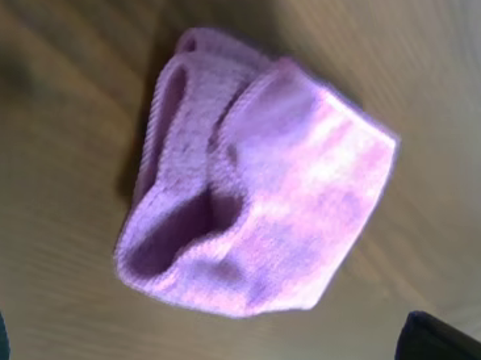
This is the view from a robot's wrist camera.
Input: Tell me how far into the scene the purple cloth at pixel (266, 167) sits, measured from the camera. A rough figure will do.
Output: It's 186 millimetres away.
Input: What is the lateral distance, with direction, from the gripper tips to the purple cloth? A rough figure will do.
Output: 31 millimetres right or so.
